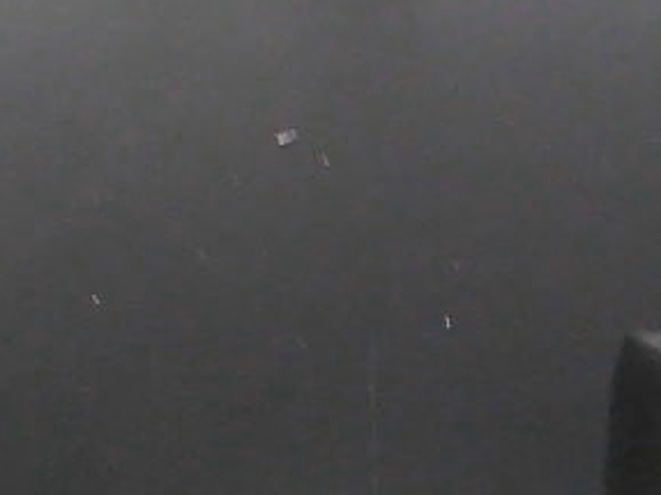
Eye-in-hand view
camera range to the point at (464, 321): 32.5 cm
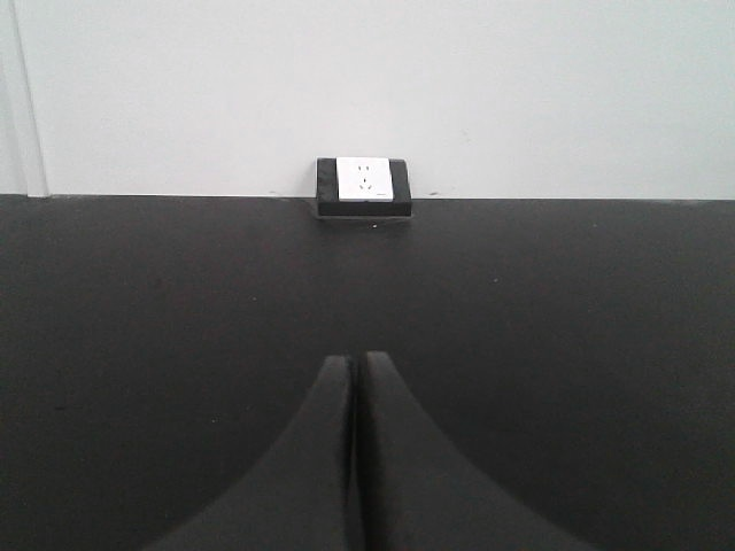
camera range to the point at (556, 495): 39.9 cm
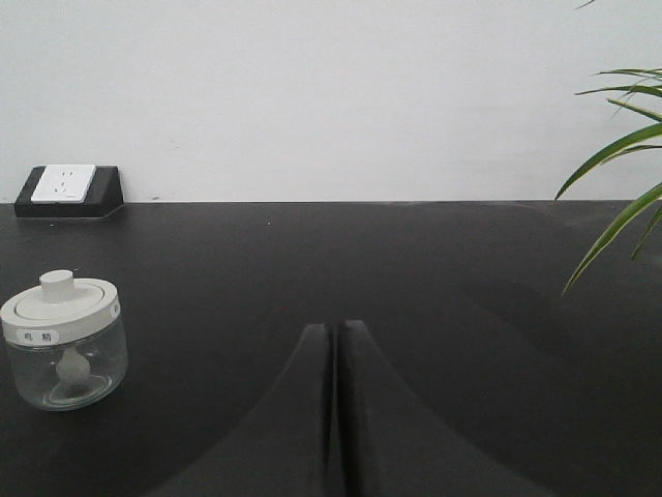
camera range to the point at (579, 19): 82.7 cm
